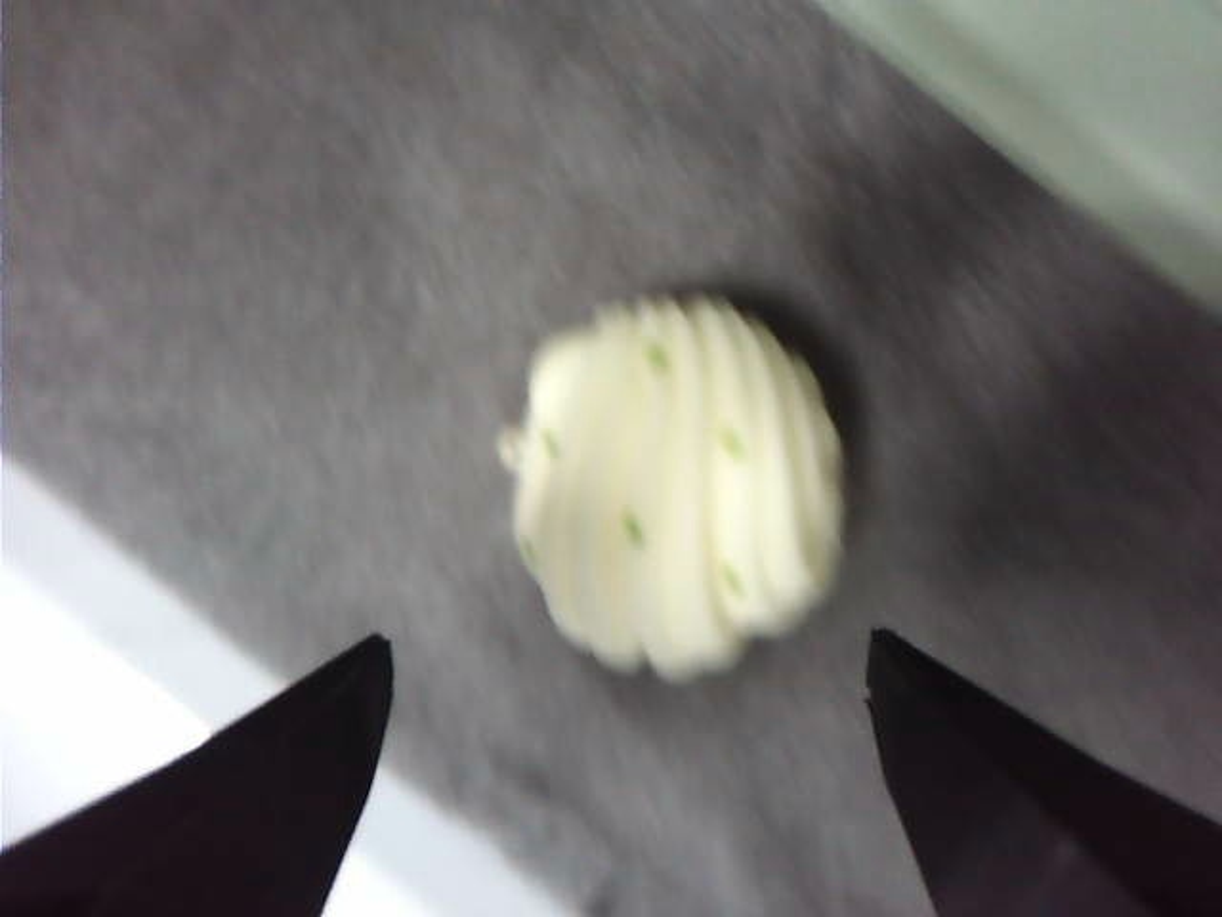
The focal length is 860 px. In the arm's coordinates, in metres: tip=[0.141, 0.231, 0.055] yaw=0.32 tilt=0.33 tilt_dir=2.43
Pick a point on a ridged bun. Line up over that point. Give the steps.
Ridged bun: at (678, 488)
Spot straight below the gripper: (644, 640)
Offset right in the image ~ 0.005 m
Offset up in the image ~ 0.024 m
Image right, in the arm's axes = (cos(yaw), sin(yaw)) = (cos(0.32), sin(0.32)) = (0.949, 0.315)
Image up, in the arm's axes = (-sin(yaw), cos(yaw)) = (-0.315, 0.949)
Move = offset right * image right + offset up * image up = 0.005 * (0.949, 0.315) + 0.024 * (-0.315, 0.949) = (-0.003, 0.024) m
New position = tip + move = (0.141, 0.231) + (-0.003, 0.024) = (0.138, 0.255) m
Length of the move = sqrt((-0.003)**2 + 0.024**2) = 0.024 m
Lined up to begin with (within 0.02 m)? 0.024 >= 0.02, so no
